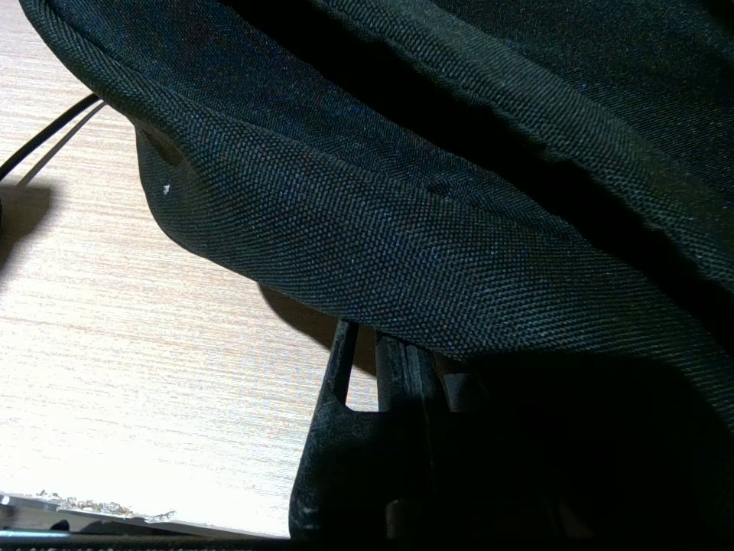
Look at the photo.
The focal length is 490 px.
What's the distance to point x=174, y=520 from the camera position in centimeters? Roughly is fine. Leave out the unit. 19
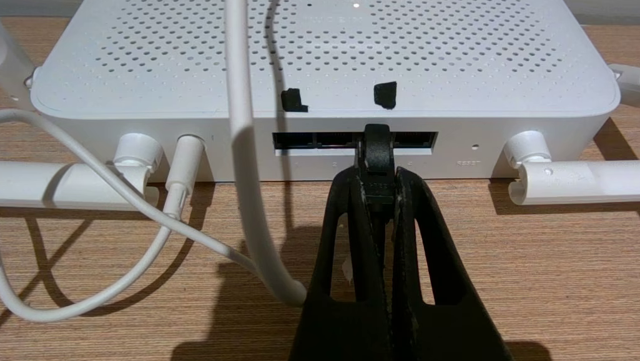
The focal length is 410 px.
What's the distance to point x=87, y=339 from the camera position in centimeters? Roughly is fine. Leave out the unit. 12
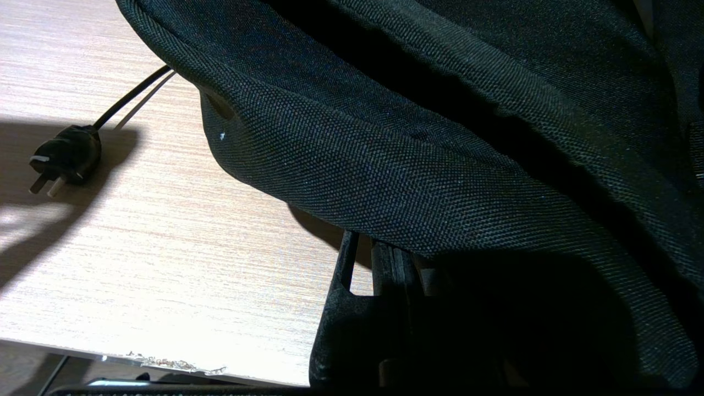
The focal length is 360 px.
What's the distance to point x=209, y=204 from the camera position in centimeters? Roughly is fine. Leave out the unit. 24
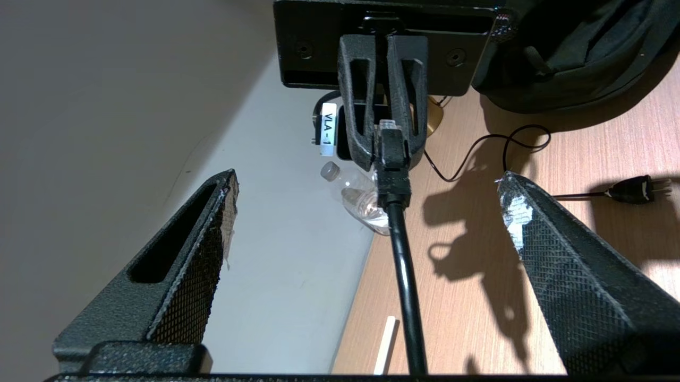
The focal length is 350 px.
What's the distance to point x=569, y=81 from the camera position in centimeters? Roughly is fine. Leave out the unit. 42
